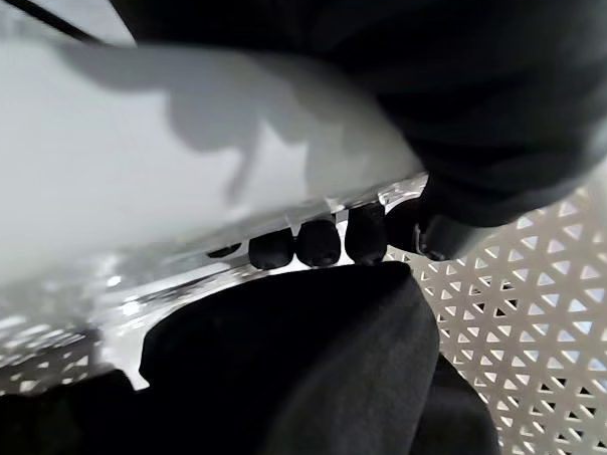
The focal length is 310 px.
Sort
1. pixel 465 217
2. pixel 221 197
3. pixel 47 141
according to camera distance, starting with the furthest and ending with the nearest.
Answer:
pixel 465 217
pixel 221 197
pixel 47 141

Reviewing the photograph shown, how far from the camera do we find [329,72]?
0.066m

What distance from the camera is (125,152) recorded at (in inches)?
1.89

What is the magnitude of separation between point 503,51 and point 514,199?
0.119 ft

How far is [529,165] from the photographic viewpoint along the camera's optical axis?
6.3 centimetres

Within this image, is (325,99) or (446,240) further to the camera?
(446,240)

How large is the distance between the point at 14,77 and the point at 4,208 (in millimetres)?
16

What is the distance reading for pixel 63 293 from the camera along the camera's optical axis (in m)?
0.067

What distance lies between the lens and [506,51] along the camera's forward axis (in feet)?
0.154

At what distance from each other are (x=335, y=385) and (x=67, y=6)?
7.42 inches

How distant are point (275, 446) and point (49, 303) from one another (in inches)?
2.35

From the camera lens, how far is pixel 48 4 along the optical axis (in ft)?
0.451

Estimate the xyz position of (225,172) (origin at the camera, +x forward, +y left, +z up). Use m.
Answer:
(0.060, 0.015, 0.010)

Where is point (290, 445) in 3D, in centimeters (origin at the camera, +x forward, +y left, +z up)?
(7.2, 0.3, -5.2)

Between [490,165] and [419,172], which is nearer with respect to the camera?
[490,165]

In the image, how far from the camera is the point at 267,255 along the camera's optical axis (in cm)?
11.3

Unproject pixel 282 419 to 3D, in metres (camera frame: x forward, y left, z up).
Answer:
(0.073, 0.005, -0.046)

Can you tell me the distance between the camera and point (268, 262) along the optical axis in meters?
0.114

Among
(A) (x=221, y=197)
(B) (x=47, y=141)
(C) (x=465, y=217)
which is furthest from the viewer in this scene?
(C) (x=465, y=217)

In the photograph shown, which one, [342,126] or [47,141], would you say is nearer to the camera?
[47,141]

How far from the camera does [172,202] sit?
0.189 ft

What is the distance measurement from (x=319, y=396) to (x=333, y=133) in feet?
0.216
